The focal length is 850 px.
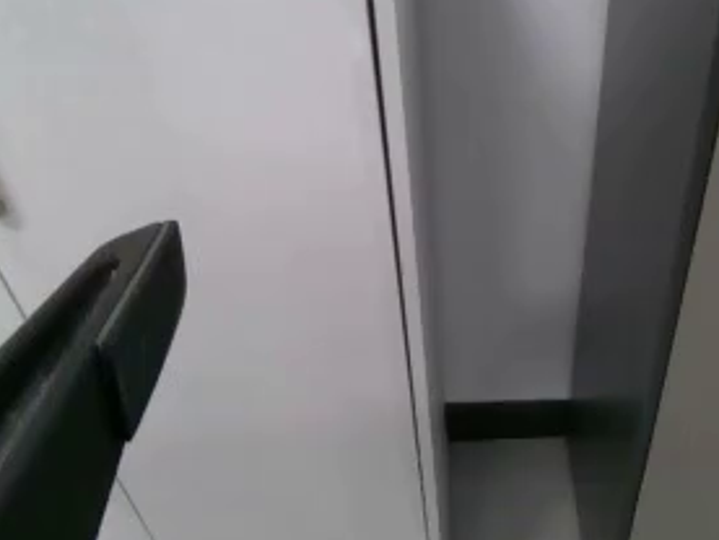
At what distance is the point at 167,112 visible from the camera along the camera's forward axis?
527mm

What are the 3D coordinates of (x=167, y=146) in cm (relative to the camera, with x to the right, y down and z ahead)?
(-12.0, -7.7, 54.8)

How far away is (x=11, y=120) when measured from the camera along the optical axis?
0.541 metres

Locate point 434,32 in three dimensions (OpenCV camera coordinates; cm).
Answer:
(6.6, -20.6, 73.8)

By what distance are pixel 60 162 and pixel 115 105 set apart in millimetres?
65

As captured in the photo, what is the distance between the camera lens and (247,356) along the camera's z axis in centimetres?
71.1

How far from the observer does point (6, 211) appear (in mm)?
600

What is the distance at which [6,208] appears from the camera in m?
0.598

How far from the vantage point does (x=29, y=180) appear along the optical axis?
1.896 feet

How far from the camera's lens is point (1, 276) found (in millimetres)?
654

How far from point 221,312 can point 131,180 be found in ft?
0.455

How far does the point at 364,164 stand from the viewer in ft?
1.780

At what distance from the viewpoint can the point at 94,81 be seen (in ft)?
1.690

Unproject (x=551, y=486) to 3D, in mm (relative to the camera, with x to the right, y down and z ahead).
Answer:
(239, 272, 1036)
